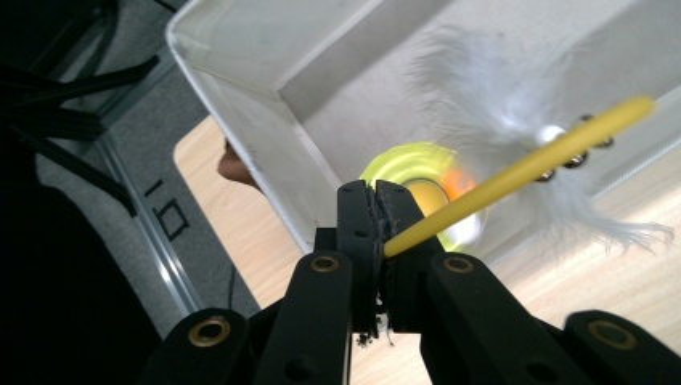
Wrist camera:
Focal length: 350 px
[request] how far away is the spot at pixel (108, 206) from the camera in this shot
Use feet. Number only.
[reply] 4.4
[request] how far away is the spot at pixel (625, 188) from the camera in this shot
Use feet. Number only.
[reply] 1.2
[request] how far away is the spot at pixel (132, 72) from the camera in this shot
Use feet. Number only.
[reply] 4.1
